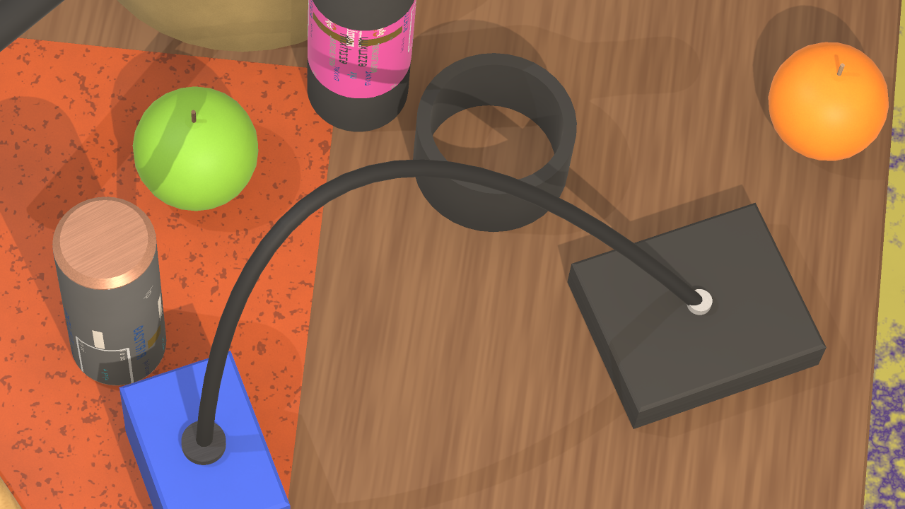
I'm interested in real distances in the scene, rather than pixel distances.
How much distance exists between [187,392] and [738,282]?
1.048 ft

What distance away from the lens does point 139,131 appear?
1.439m

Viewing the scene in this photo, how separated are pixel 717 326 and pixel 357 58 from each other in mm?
250

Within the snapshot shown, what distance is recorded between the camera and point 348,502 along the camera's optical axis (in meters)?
1.402

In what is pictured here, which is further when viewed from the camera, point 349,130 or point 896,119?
point 896,119

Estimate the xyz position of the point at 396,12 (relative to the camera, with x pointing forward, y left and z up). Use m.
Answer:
(1.395, 0.030, 0.132)

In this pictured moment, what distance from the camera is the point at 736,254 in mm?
1451

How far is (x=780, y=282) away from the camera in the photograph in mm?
1445

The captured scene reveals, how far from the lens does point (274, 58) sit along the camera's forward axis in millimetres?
1522

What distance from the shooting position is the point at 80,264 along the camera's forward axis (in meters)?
1.307

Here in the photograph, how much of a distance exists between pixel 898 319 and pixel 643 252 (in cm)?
108.6

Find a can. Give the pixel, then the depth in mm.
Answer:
(111, 290), 1308 mm

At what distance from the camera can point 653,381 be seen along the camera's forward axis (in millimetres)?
1414

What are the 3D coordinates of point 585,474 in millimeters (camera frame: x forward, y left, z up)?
(1418, -74, -121)

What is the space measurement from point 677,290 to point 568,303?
0.242 ft

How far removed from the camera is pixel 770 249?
1454mm

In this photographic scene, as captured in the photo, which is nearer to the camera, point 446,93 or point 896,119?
point 446,93
